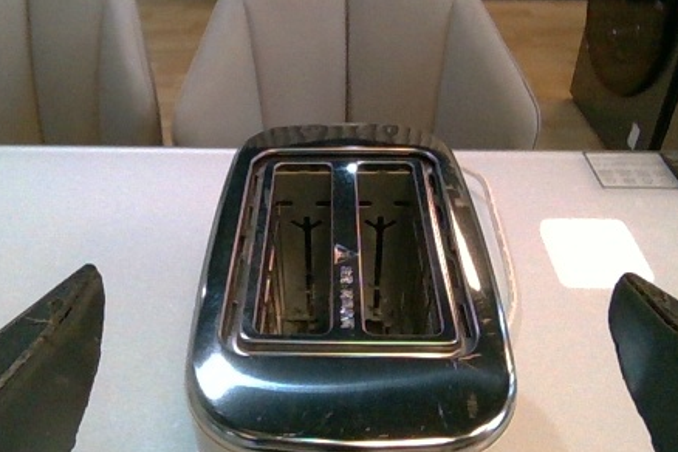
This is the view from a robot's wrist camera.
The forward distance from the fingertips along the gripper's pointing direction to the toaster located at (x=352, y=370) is 11.5 centimetres.
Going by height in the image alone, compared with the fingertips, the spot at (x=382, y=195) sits higher.
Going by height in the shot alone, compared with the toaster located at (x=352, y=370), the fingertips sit higher.
